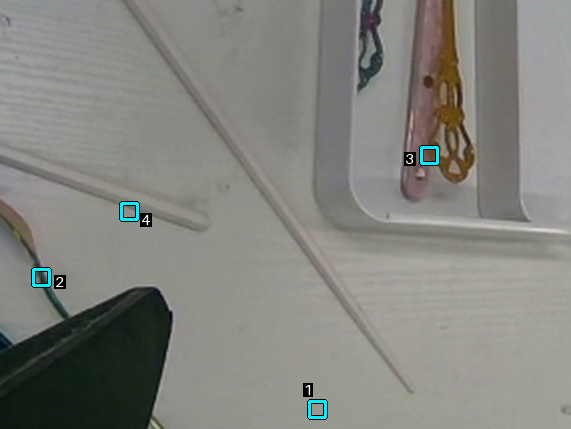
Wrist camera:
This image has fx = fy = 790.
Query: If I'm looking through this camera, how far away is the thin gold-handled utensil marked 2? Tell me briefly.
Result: 32.5 cm from the camera.
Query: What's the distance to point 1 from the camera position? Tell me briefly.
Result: 35.9 cm.
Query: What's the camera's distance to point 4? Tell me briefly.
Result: 34.0 cm from the camera.
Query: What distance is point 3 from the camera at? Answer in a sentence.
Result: The depth is 36.7 cm.
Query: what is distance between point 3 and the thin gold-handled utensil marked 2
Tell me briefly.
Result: roughly 17.6 cm
